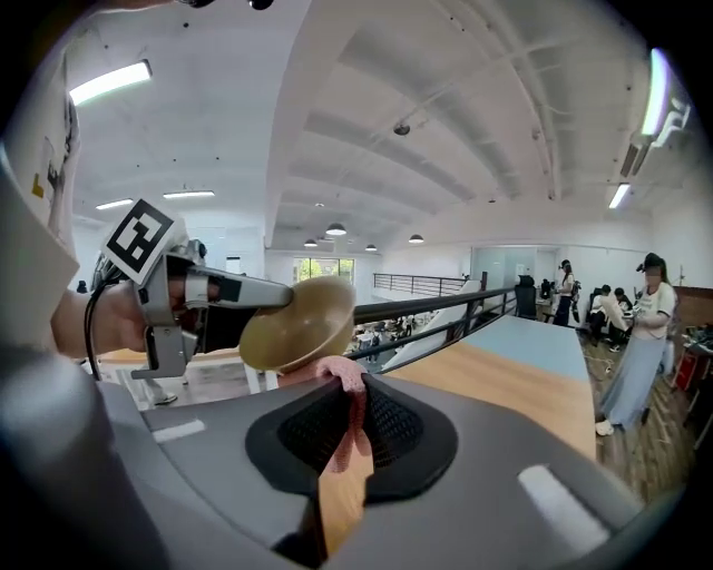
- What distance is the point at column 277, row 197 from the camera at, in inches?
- 80.8 in
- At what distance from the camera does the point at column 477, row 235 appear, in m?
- 5.039 m
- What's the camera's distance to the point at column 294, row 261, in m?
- 7.079 m
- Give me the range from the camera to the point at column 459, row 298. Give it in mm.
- 1241 mm
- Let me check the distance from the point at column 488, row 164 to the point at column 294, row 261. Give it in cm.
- 731.5 cm
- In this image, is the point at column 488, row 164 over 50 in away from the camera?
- yes
